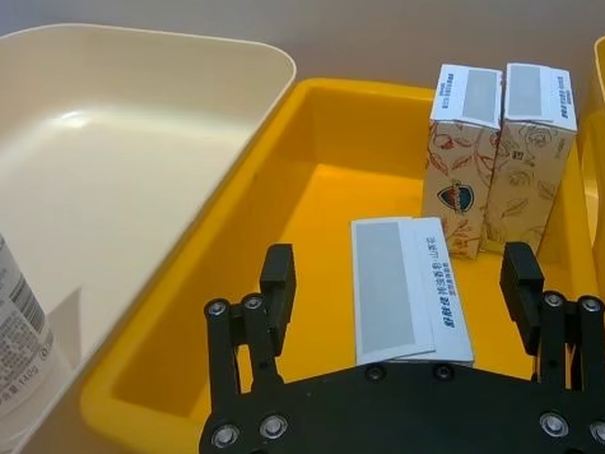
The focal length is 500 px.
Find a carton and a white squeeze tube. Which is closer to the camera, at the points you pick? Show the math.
Carton: at (538, 134), depth ≈ 24.8 cm
White squeeze tube: at (14, 369), depth ≈ 20.4 cm
Compare the depths: 20.4 < 24.8
Answer: white squeeze tube
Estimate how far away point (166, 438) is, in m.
0.158
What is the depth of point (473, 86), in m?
0.274
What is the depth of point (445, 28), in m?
0.331
